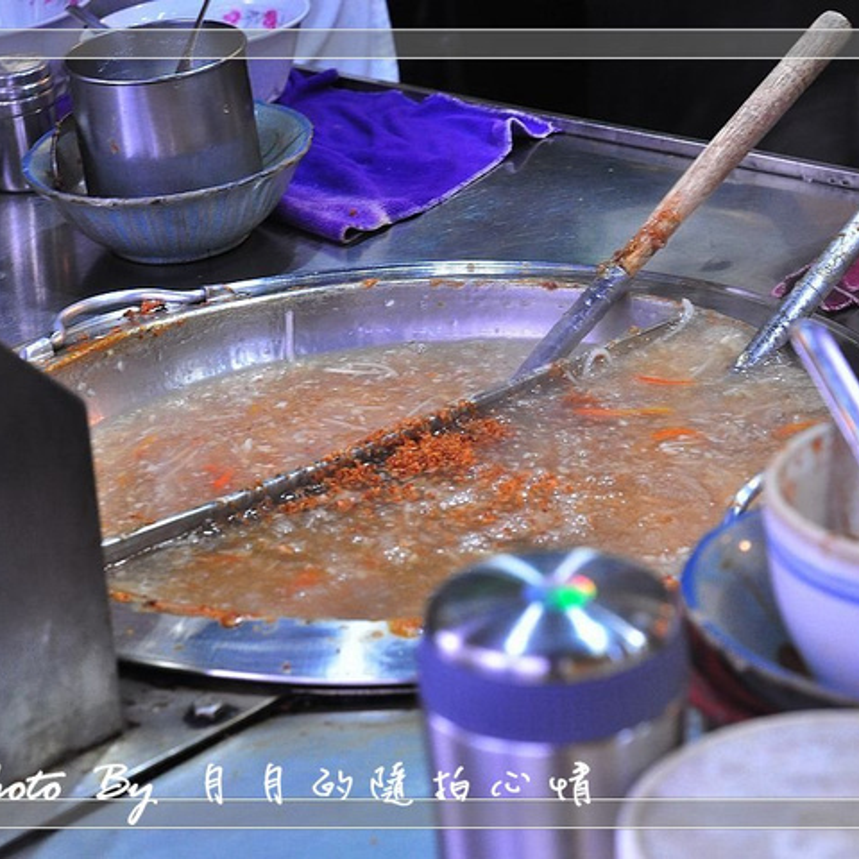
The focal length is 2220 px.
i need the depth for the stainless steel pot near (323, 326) About 5.5 ft.
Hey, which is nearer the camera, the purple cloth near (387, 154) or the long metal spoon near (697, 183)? The long metal spoon.
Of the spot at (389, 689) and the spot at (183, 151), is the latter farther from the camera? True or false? True.
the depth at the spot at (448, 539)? About 4.5 ft.
